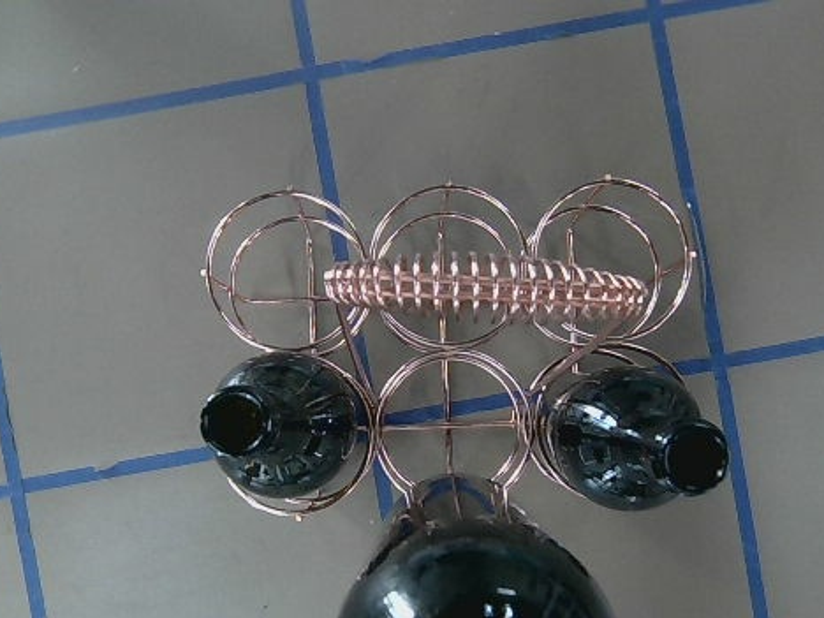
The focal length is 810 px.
Input: I'm curious how wide the bottle at <273, 423> is. In m, please. Format: JSON
Output: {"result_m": 0.07}
Input: Depth to the bottle at <273, 423>, please. In m, please. Format: JSON
Output: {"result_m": 0.30}
